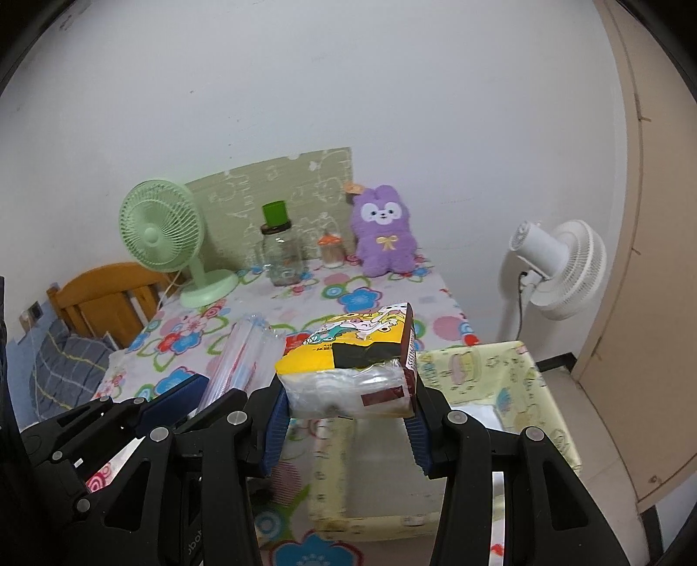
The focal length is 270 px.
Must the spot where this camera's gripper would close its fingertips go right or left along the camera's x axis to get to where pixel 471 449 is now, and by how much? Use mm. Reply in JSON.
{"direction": "right", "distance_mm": 33}

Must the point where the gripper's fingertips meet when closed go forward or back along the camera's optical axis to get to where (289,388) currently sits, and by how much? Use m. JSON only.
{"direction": "back", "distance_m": 0.037}

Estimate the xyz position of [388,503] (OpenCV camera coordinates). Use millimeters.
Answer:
(40, 192, 196)

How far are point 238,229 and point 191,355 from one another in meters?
0.385

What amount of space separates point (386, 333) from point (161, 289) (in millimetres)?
913

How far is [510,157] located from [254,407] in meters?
0.812

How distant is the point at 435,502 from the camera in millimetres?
188

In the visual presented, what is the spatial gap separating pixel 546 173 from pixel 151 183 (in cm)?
102.1

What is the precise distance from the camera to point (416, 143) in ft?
1.872

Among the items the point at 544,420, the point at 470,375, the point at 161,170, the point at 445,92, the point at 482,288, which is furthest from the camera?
the point at 482,288

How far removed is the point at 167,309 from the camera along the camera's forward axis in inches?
23.30

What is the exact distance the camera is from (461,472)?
0.052m

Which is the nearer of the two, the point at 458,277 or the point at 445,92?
the point at 445,92

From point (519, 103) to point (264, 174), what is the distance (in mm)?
737

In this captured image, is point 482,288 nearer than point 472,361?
No

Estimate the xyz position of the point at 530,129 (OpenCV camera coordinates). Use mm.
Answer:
(526, -481, 515)

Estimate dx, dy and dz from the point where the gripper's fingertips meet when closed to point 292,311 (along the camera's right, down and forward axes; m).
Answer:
(-0.106, -0.012, 0.385)

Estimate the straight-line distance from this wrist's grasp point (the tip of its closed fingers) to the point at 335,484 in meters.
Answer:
0.107

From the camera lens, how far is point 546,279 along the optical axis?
0.570 m

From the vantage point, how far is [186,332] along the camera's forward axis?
494mm

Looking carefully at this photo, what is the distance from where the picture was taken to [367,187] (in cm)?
63.1

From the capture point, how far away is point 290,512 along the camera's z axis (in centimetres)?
20.0

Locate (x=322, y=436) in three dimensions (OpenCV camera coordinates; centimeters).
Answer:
(-1.8, 10.2, 18.1)

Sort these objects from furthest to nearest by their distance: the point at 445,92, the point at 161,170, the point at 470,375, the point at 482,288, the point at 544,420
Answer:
the point at 482,288, the point at 161,170, the point at 445,92, the point at 470,375, the point at 544,420

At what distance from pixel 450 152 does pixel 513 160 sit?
8.06 inches

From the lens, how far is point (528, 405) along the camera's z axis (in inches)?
7.49
